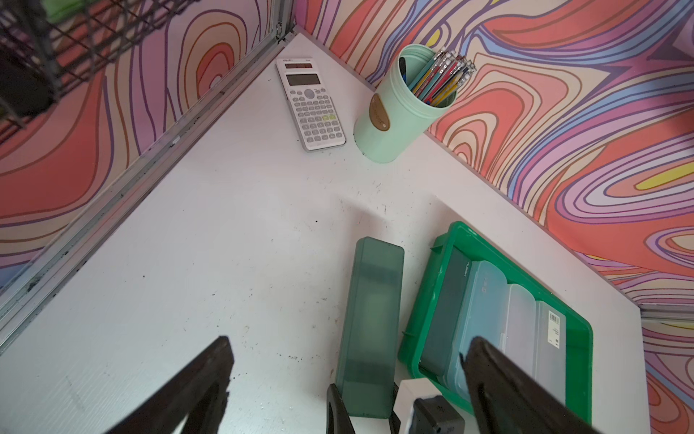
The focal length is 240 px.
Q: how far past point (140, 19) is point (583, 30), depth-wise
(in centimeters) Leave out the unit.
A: 9.0
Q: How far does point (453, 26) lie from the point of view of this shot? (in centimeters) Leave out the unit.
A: 40.6
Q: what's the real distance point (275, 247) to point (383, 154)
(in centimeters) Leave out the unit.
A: 24.5
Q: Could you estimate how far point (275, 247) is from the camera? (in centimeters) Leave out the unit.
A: 35.9
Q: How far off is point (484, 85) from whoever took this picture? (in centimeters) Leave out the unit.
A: 45.4
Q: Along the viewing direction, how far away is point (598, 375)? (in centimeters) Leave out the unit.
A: 54.4
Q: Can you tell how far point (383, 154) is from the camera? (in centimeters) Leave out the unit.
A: 44.8
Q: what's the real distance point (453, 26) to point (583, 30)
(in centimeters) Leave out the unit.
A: 17.8
